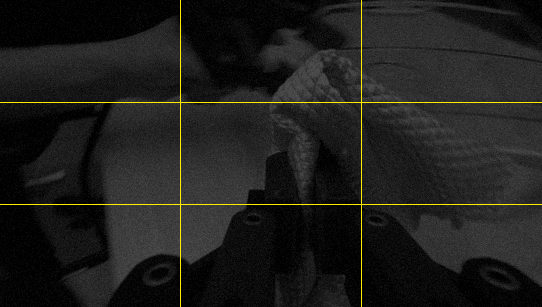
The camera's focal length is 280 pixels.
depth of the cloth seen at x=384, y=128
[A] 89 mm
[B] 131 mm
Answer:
A
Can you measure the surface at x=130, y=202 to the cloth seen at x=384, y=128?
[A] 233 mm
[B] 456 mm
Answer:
A
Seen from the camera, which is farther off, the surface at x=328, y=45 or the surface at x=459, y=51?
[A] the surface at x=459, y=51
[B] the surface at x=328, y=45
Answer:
A
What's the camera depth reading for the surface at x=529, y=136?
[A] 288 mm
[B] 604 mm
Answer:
A
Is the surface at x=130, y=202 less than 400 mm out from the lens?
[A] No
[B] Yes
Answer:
B
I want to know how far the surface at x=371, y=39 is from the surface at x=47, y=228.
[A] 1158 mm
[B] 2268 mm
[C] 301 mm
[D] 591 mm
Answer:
A
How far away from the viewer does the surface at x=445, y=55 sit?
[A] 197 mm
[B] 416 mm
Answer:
B
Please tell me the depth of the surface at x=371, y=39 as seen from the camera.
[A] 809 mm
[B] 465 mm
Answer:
B
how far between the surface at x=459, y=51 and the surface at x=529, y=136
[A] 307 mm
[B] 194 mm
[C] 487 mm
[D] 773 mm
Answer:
B
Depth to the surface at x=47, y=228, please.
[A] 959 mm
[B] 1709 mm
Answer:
A
